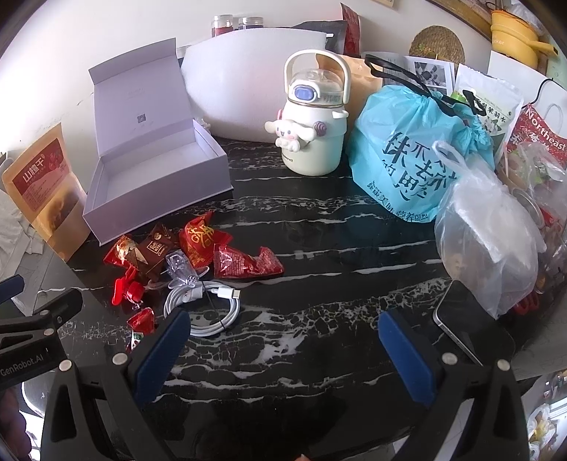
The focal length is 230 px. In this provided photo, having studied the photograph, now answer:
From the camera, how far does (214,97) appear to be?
0.400 metres

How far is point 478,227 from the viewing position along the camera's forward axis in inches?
6.31

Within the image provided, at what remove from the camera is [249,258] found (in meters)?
0.226

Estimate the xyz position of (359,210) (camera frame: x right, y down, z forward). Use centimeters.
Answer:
(10.5, -2.8, 30.3)

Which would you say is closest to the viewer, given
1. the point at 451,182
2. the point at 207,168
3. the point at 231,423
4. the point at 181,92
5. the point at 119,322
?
the point at 231,423

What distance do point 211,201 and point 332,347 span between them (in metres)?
0.245

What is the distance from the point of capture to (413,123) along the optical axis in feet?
0.679

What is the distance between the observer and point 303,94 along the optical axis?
0.826 feet

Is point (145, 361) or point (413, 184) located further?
point (413, 184)

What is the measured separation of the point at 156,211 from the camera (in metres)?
0.280

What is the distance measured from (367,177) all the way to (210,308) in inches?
10.66

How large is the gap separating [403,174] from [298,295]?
18.6 centimetres

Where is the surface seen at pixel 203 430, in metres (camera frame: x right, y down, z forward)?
(-0.065, 0.161, 0.121)

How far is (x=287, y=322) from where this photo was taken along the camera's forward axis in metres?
0.195

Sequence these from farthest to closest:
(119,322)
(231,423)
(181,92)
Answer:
(181,92) > (119,322) > (231,423)

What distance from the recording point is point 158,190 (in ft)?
0.865

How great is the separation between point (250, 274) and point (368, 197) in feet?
0.700

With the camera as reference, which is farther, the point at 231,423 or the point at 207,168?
the point at 207,168

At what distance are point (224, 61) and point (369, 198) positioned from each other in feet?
1.260

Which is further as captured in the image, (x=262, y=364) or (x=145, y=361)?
(x=262, y=364)

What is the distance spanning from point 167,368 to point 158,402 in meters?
0.123

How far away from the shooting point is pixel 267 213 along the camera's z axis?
0.294 meters

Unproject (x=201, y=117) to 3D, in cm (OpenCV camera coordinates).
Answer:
(-18.0, -25.3, 43.8)
